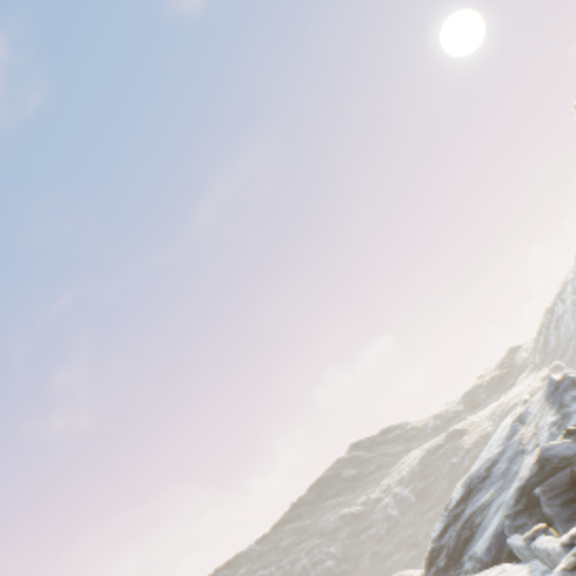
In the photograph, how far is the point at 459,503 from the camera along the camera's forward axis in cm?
3272

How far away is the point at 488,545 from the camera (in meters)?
26.1

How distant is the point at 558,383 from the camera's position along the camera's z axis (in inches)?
1252

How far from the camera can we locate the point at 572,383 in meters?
31.7

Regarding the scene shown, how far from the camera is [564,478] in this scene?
23281mm

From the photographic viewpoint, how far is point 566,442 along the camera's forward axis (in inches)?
949
